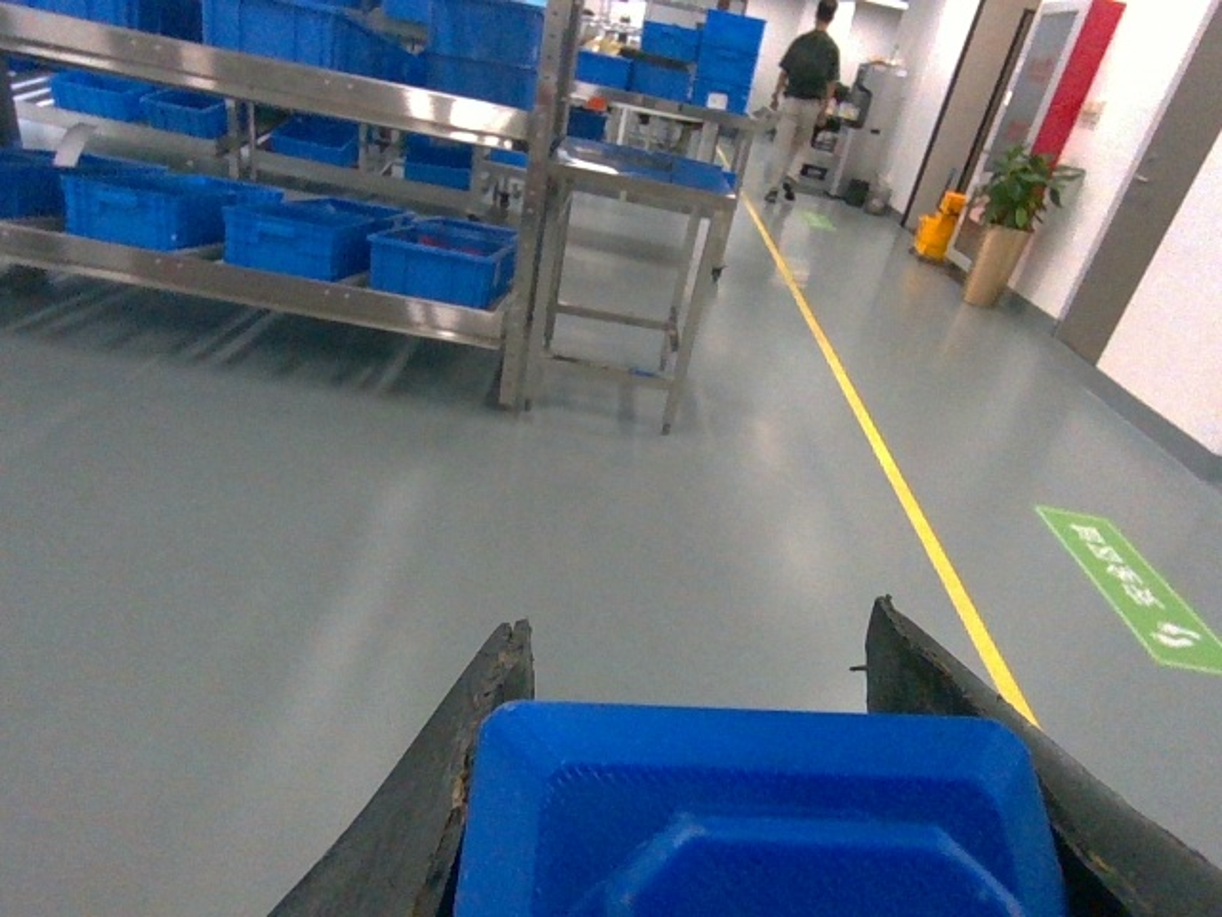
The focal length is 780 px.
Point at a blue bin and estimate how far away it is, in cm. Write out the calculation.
Pixel: (608, 810)
Edges: (470, 810), (1043, 810)
Size in the image = 1043 − 470 = 573 px
Real size ≈ 4.7 cm
Distance from the camera = focal length × real size ÷ size in the image = 780 × 4.7 ÷ 573 = 6.4 cm
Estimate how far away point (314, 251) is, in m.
2.194
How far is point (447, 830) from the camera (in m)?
0.061
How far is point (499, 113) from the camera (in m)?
1.937
